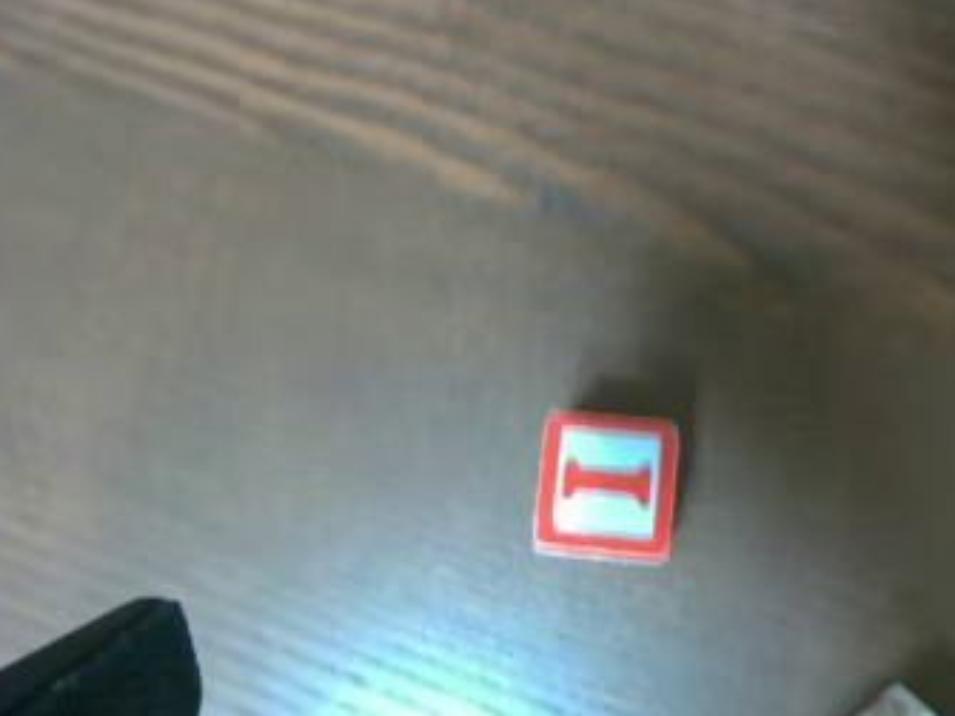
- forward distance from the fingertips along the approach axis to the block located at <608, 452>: 100 mm.
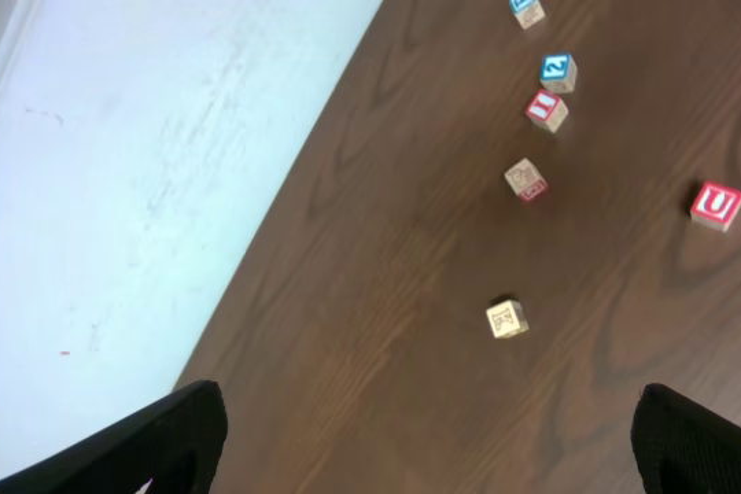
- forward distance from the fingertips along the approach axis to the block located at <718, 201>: 284 mm.
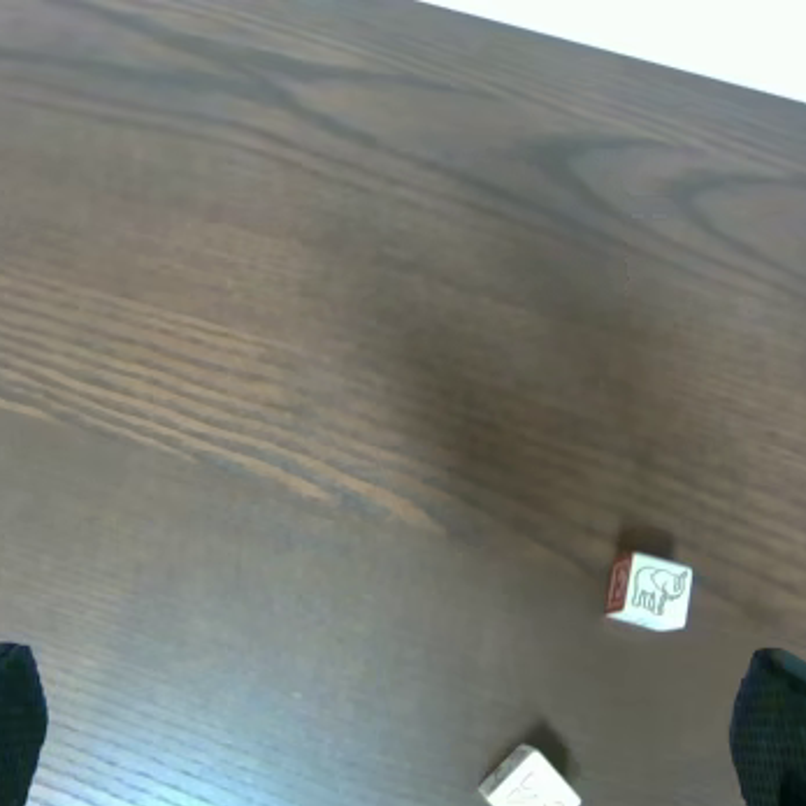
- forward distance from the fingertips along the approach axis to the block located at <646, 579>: 223 mm.
